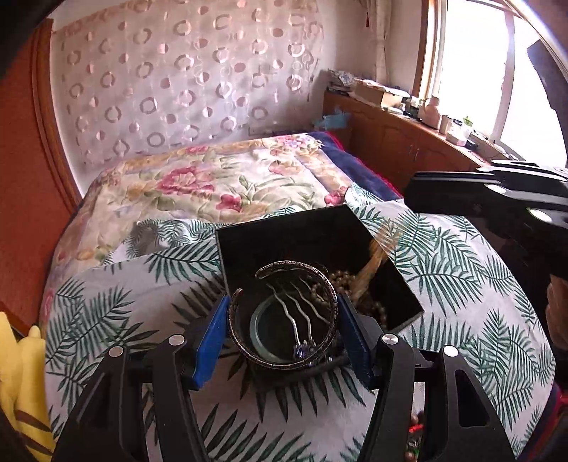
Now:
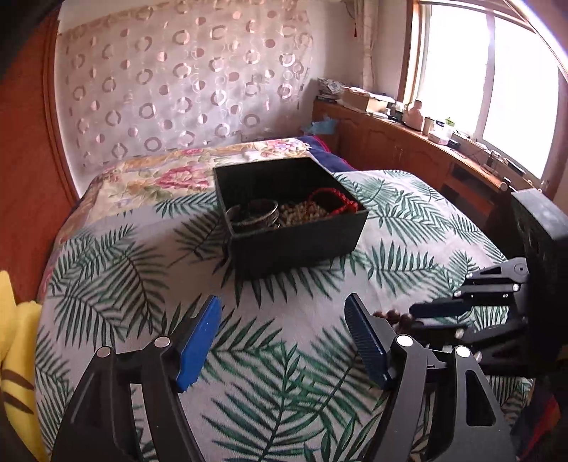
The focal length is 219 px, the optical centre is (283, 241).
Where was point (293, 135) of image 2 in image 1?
[303, 129]
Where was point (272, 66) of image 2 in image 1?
[280, 56]
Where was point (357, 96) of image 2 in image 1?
[371, 89]
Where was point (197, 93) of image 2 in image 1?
[201, 86]
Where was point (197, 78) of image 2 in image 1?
[200, 70]
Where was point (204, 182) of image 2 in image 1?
[209, 186]
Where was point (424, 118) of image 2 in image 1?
[441, 116]
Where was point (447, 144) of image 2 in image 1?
[465, 145]
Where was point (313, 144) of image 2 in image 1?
[325, 141]
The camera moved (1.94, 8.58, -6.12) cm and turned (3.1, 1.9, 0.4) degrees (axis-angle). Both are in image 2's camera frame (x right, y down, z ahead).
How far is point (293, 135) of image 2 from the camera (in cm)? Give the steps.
In image 1: (303, 129)
Lens distortion: too large to triangulate
Depth by eye ~ 202.9 cm
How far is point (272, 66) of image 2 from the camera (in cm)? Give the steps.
In image 1: (280, 56)
Lens distortion: too large to triangulate
Depth by eye ~ 148.0 cm
